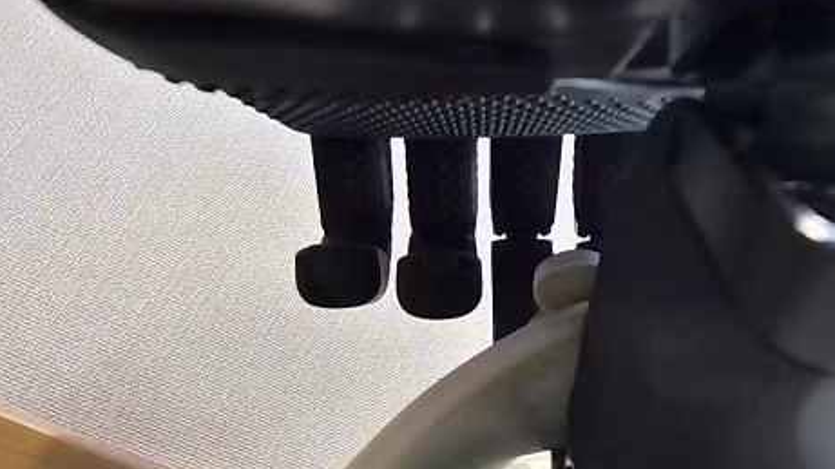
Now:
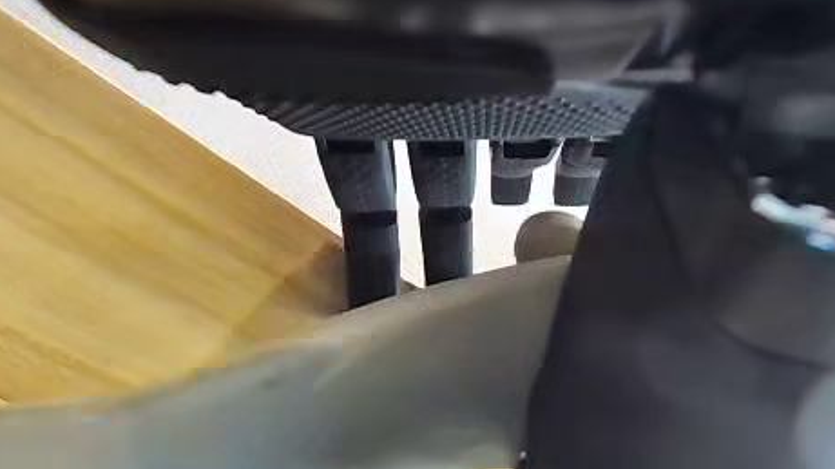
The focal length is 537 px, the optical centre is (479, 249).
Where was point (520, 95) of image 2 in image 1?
on the gripper
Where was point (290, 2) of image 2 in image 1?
on the gripper
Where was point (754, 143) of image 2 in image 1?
on the gripper
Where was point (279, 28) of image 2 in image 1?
on the gripper
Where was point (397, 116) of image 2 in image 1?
on the gripper
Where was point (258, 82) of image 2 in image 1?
on the gripper
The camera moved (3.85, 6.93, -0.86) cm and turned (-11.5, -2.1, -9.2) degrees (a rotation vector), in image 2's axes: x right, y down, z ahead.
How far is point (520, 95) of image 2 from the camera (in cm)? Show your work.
Same point in image 1: it moves with the camera, so can't triangulate
Depth by eye ≈ 6.3 cm
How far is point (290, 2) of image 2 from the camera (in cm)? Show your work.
Same point in image 1: it moves with the camera, so can't triangulate
Depth by eye ≈ 5.0 cm
